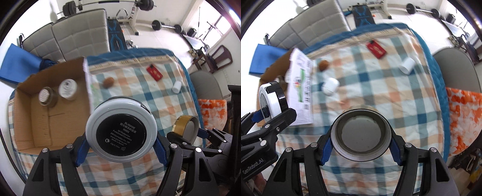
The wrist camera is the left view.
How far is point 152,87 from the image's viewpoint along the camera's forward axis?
33.3 cm

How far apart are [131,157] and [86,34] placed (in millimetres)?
739

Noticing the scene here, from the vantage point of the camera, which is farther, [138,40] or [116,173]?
[138,40]

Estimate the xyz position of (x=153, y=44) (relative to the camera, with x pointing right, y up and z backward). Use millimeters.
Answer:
(585, 1074, -1377)

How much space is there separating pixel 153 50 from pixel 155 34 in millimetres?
1773

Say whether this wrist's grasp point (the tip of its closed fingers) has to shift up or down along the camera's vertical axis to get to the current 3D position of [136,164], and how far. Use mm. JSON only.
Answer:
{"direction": "down", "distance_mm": 177}

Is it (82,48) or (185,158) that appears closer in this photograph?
(185,158)

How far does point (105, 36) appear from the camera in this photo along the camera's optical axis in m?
0.569

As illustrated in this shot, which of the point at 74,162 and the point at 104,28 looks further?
the point at 104,28

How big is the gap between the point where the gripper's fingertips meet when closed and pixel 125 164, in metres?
0.217

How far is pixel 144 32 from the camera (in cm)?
145.7

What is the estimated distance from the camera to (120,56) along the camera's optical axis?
0.346 metres

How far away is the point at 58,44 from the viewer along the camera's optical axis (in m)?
0.460

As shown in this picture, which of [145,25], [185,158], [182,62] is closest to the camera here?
[185,158]

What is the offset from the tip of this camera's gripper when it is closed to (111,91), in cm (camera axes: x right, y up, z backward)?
(-3.2, 7.3, -18.8)

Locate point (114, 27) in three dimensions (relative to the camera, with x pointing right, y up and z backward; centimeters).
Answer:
(-10.6, 126.8, -117.0)

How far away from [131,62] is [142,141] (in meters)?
0.329

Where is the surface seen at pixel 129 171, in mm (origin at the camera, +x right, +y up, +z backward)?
(29, -235, -254)

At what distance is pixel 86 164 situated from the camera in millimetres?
250

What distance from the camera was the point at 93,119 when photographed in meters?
0.082

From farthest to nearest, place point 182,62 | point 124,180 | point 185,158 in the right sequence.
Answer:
point 182,62
point 124,180
point 185,158

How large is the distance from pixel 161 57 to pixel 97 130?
399 millimetres

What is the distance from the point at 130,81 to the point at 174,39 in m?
2.241

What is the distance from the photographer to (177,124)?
0.460ft

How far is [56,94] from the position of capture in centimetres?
28.9

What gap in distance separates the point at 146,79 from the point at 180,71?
17.7 centimetres

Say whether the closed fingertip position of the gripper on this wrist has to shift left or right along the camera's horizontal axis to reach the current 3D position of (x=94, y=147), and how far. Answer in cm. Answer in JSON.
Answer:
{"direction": "left", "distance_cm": 2.7}
